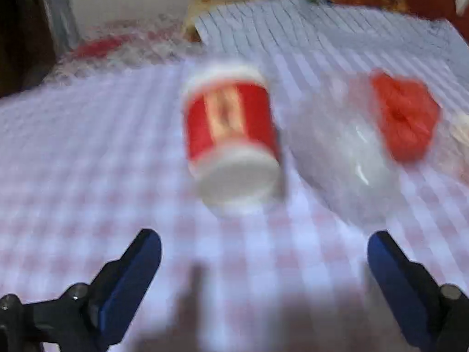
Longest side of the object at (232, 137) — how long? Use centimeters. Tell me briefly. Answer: 9.4 centimetres end to end.
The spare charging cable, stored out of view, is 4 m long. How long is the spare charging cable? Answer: 4 m
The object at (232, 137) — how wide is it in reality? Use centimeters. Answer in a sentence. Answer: That'd be about 5.5 centimetres.
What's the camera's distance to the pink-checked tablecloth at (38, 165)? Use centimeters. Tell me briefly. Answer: Around 20.5 centimetres.
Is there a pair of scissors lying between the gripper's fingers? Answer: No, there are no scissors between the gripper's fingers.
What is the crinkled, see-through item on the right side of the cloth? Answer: A clear plastic bag
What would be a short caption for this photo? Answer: Gripper approaching items on a checked cloth
